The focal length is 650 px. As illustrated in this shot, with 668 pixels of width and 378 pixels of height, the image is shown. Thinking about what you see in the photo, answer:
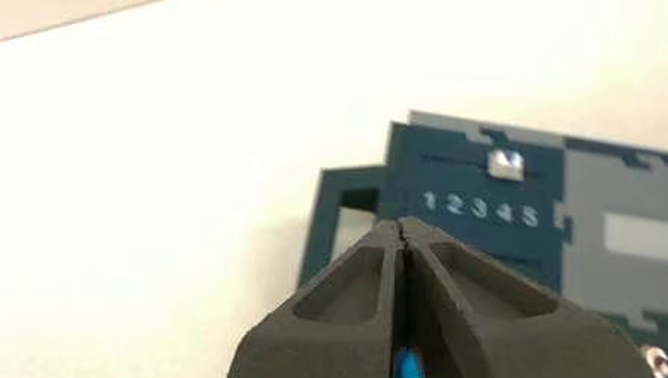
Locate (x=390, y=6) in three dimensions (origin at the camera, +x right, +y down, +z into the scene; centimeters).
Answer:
(4.9, -15.8, 54.7)

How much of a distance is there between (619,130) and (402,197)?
224 mm

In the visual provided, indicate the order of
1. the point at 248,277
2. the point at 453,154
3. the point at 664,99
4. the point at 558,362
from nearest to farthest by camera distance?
the point at 558,362, the point at 453,154, the point at 248,277, the point at 664,99

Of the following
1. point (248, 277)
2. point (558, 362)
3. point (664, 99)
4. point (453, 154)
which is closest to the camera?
point (558, 362)

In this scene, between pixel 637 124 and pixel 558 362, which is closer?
pixel 558 362

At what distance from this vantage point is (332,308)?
95 millimetres

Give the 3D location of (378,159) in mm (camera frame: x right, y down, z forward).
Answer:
(34, -23, 490)

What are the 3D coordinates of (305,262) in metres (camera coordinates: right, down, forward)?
(-0.015, 0.041, 0.371)

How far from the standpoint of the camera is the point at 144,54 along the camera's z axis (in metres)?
0.53

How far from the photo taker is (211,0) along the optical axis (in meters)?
0.55

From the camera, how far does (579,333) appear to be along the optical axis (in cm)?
8.4

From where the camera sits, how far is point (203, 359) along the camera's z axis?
1.418 feet

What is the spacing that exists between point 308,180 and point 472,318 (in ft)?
1.30

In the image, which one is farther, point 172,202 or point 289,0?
point 289,0

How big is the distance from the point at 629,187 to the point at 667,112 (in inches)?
6.30

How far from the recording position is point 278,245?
463 millimetres

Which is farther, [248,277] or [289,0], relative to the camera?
[289,0]

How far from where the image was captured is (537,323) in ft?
0.29

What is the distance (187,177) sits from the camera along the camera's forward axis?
483 mm

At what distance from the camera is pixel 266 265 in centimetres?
45.7

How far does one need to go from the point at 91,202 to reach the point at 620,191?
0.36 meters

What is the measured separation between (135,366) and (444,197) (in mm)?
226

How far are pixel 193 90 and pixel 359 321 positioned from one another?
448 millimetres
